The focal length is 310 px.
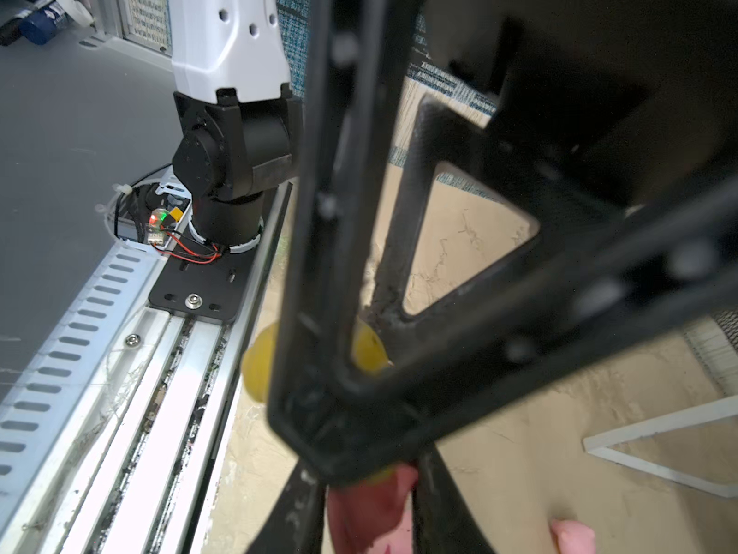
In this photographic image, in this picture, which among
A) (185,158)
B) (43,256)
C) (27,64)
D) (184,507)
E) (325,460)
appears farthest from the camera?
(27,64)

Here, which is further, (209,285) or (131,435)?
(209,285)

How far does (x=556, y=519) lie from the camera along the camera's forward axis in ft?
0.927

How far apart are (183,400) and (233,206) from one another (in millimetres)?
150

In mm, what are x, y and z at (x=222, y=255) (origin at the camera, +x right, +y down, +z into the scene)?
(-144, -20, 305)

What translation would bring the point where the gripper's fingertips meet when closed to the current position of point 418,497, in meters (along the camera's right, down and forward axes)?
(0.012, -0.005, -0.027)

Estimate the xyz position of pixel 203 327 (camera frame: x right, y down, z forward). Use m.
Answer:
(-0.143, 0.041, 0.271)

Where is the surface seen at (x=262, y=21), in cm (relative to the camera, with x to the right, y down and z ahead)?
(-6.9, -15.5, 19.9)

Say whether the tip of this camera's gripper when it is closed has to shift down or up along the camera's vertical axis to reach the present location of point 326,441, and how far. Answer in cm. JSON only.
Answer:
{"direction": "up", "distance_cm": 2.8}

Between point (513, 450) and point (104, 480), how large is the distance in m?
0.327

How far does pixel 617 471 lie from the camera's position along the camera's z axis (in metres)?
0.337

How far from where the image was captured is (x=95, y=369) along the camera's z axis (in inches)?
8.81

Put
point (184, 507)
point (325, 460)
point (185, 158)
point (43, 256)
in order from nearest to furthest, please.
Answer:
point (325, 460) → point (184, 507) → point (185, 158) → point (43, 256)

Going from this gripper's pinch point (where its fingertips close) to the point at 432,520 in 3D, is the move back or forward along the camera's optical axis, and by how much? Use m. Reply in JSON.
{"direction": "back", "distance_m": 0.034}

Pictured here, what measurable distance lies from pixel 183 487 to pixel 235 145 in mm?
218

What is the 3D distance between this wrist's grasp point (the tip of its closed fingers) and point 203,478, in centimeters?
18.3

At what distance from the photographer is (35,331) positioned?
0.223 m

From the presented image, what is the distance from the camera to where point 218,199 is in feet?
0.823

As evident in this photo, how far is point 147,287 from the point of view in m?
0.269

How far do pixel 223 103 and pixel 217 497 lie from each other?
0.801 ft

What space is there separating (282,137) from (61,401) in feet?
0.747

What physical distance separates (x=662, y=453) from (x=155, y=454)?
1.732 feet

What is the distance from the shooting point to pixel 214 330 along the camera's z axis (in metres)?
0.273

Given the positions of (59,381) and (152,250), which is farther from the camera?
(152,250)

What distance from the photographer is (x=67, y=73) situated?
37.4 cm

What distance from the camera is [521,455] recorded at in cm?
30.7

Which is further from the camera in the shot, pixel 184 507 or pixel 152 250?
pixel 152 250
